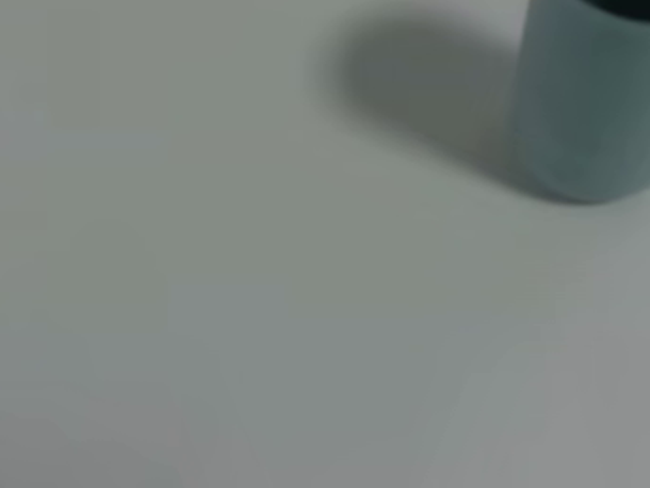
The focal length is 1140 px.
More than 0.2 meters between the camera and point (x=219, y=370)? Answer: Yes.
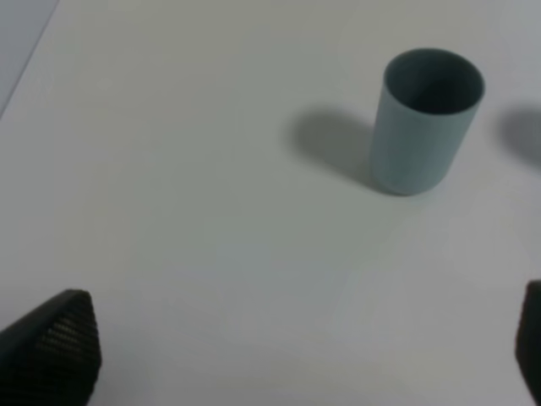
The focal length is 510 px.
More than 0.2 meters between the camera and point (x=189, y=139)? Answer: Yes.
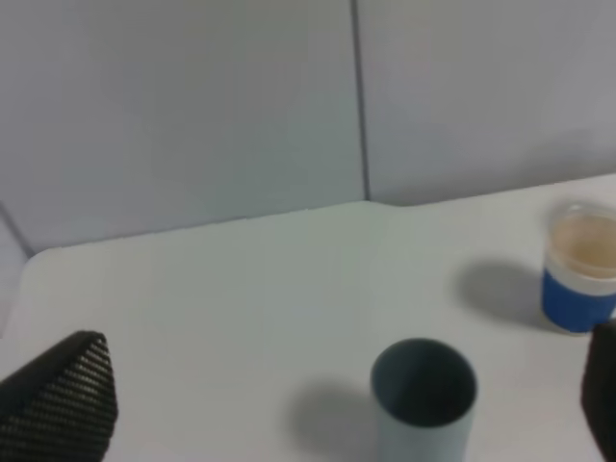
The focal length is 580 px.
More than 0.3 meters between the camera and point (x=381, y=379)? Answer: Yes.
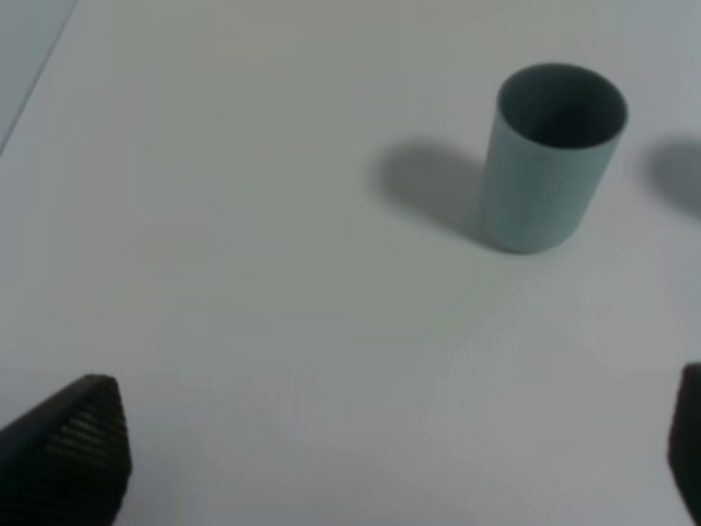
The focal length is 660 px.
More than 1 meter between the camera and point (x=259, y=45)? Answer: No.
